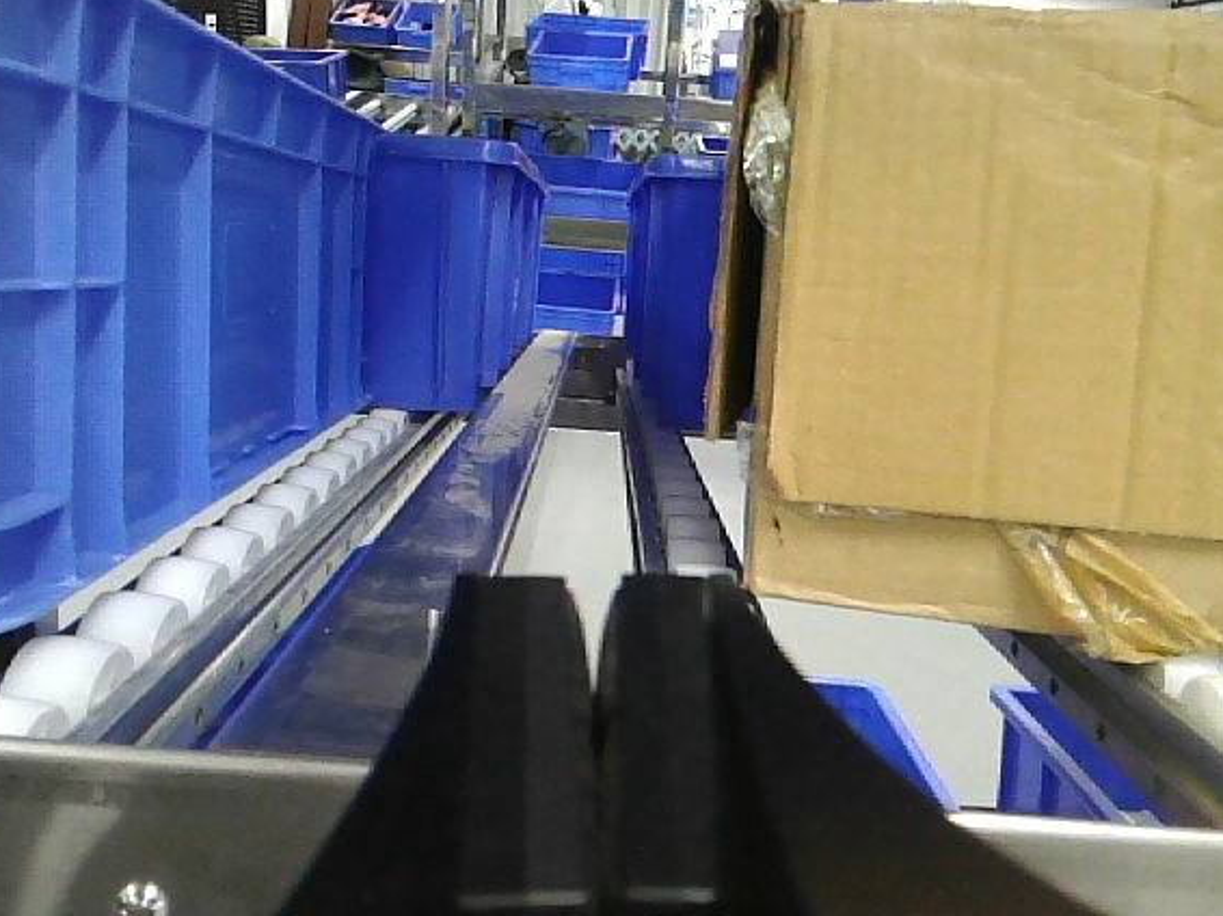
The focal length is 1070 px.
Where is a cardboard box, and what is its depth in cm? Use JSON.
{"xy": [1016, 266], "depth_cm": 30.9}
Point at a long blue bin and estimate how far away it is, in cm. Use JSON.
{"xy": [117, 290], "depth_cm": 29.4}
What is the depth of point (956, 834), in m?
0.068
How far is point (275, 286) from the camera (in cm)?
46.9
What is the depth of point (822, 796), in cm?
7.2
